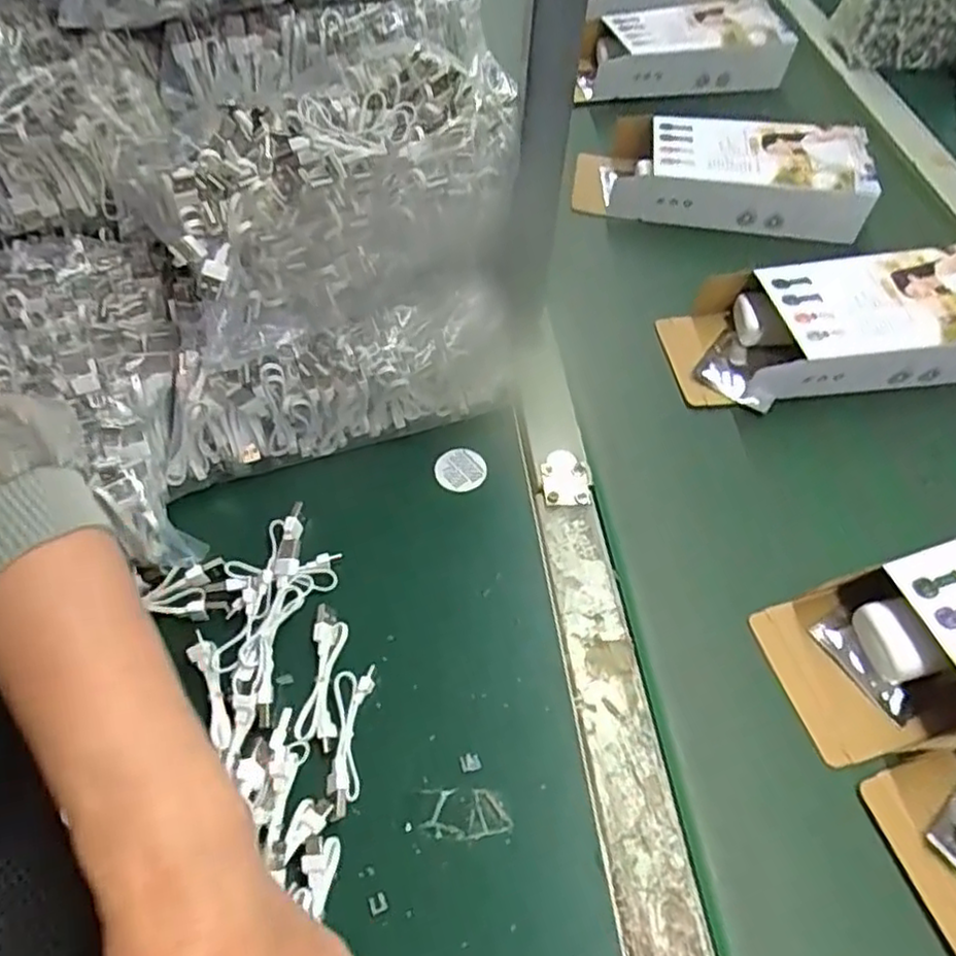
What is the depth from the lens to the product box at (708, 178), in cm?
65.8
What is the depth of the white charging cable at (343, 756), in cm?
37.9
